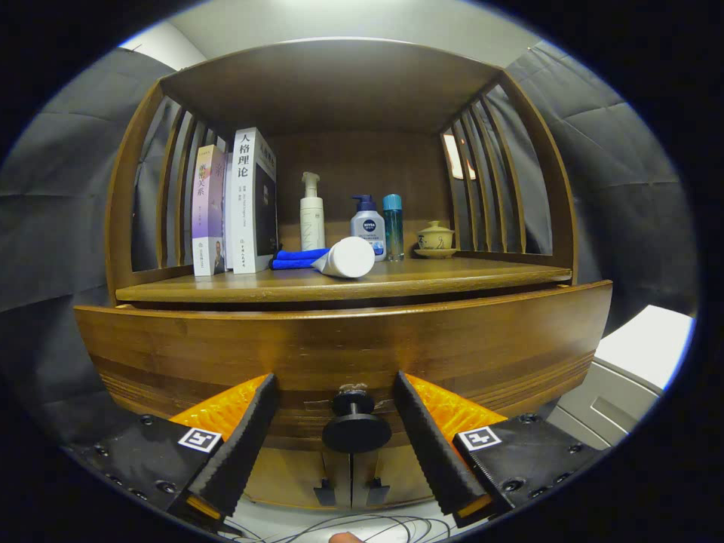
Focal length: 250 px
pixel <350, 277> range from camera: 22.4 cm.
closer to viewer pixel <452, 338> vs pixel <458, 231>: Pixel <452, 338>.
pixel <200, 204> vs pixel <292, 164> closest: Pixel <200, 204>.
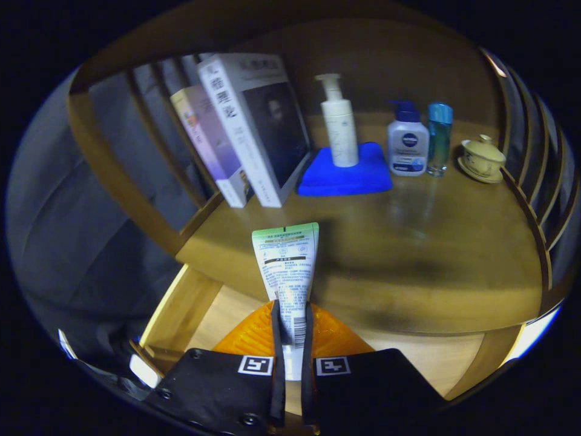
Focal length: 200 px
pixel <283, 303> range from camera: 12.5 cm.
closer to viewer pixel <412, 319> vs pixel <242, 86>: Pixel <412, 319>.
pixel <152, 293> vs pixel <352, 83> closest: Pixel <352, 83>.
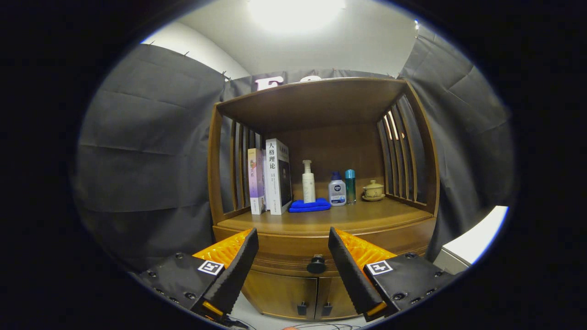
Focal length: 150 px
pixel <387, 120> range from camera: 44.5 cm.
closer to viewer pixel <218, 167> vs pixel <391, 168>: Pixel <218, 167>.
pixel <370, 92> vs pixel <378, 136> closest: Pixel <370, 92>.
